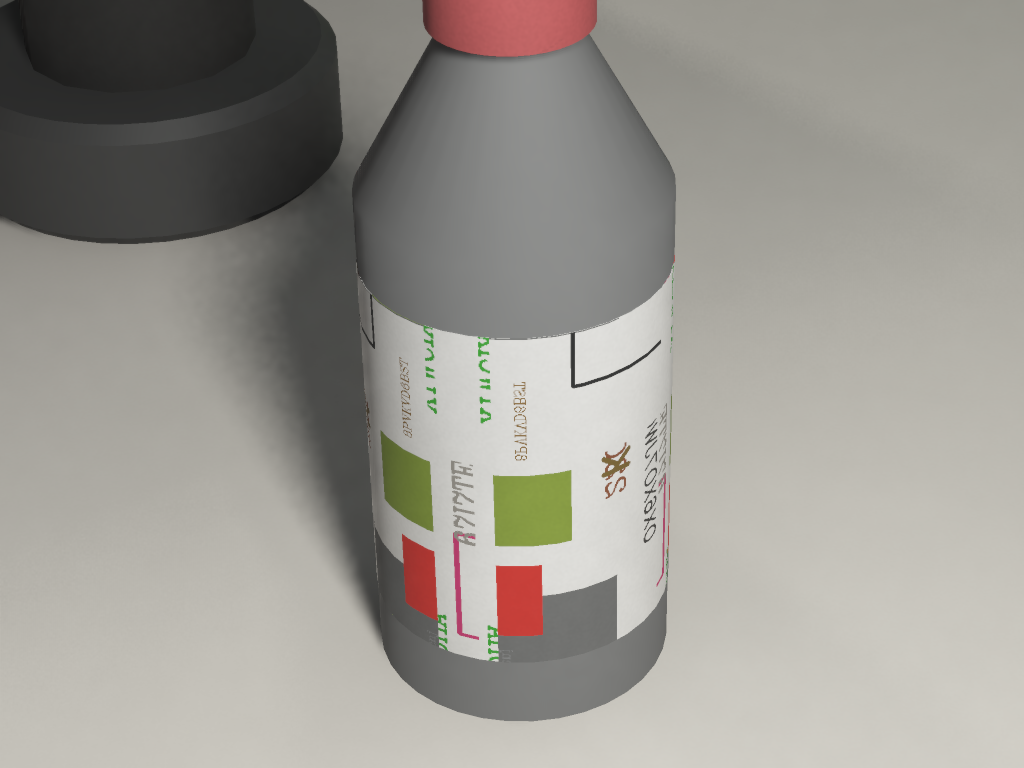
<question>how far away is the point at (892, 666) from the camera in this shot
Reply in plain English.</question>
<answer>Close to 18.2 in.</answer>
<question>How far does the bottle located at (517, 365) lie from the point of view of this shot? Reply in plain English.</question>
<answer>Maybe 15.9 in.</answer>
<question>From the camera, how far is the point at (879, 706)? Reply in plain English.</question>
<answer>Roughly 17.8 in from the viewpoint.</answer>
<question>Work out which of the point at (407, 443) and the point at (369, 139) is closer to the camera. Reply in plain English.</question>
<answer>The point at (407, 443), I think.</answer>
